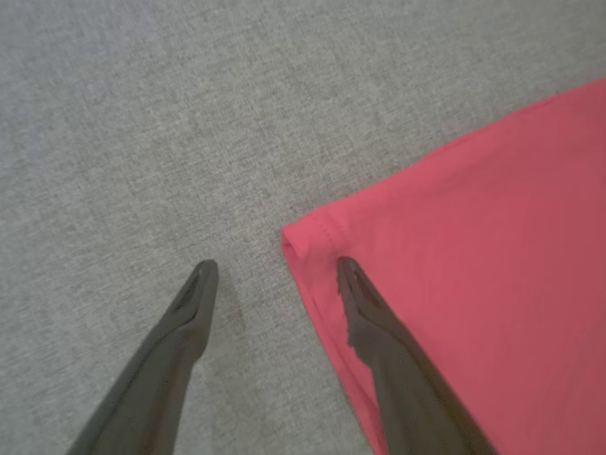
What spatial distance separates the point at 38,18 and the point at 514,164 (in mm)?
193

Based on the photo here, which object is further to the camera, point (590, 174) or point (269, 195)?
point (590, 174)

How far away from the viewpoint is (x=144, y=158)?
102 mm

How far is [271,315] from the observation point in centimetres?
10.9

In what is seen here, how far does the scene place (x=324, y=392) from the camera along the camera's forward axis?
0.11 meters

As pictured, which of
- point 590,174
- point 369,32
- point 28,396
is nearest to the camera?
point 28,396

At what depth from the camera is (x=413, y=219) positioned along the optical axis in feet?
0.41

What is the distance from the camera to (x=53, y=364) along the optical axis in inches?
3.57

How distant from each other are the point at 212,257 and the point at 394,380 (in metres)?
0.07

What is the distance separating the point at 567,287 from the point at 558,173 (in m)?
0.05

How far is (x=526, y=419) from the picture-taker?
132 millimetres

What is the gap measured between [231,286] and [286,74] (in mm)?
81

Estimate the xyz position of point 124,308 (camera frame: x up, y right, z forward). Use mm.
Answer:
(-27, -60, 97)

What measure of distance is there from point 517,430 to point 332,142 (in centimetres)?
14.3

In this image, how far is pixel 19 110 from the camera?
9.4 centimetres

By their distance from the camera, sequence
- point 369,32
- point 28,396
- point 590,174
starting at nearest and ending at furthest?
point 28,396
point 369,32
point 590,174

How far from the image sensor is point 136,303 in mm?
98

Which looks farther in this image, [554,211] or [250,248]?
[554,211]

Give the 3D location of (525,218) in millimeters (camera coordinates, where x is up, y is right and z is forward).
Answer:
(4, 94, 137)

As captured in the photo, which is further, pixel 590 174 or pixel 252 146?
pixel 590 174

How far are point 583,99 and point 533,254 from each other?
7.8 cm

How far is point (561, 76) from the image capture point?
0.15 m

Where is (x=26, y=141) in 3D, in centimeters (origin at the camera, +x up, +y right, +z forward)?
(2.9, -9.2, 9.4)
